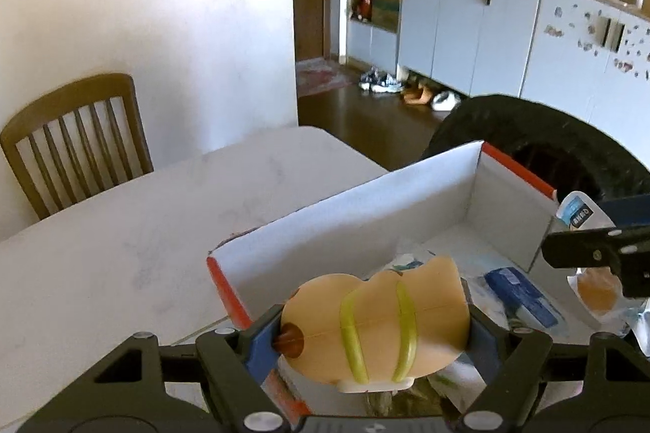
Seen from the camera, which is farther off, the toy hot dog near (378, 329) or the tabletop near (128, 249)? Looks like the tabletop.
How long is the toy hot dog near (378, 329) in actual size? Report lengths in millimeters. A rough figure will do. I'd guess 66 mm.
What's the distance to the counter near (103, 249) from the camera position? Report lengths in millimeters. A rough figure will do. 370 mm.
